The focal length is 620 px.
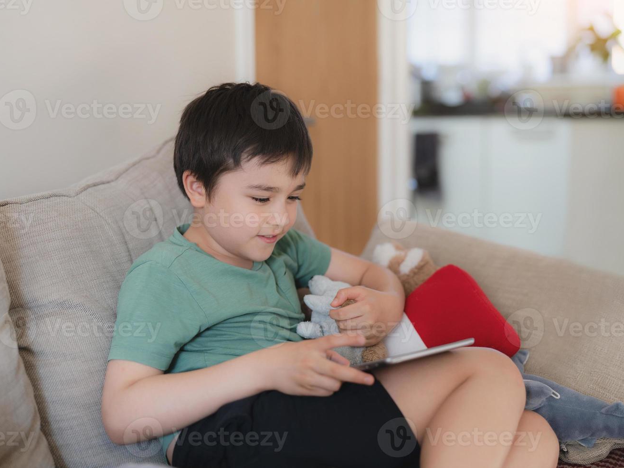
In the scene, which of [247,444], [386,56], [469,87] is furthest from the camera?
[469,87]

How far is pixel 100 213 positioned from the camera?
40.1 inches

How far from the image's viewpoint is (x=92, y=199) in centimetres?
103

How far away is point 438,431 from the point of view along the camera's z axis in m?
0.84

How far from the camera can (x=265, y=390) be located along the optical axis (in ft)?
2.81

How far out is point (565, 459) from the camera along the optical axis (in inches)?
37.8

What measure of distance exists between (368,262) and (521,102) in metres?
3.01

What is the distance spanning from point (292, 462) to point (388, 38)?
8.18 feet

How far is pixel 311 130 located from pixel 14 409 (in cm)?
202

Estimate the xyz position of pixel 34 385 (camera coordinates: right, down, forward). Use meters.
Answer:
(-0.39, 0.21, 0.87)

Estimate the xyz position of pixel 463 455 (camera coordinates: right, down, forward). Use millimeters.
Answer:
(197, 288, 803)

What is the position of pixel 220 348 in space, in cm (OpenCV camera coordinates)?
(-14, 18, 96)

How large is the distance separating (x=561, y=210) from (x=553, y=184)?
0.16 metres

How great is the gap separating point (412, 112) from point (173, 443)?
10.8 ft

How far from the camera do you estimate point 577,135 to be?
3.23m

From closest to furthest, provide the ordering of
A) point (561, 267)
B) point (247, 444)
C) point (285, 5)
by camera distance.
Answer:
point (247, 444)
point (561, 267)
point (285, 5)

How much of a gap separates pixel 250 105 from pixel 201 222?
21cm

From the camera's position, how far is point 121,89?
5.19ft

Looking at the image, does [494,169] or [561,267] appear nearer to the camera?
[561,267]

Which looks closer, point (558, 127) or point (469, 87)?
point (558, 127)

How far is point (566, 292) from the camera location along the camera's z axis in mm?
1162

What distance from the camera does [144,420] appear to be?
0.82m

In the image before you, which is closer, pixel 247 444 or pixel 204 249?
pixel 247 444
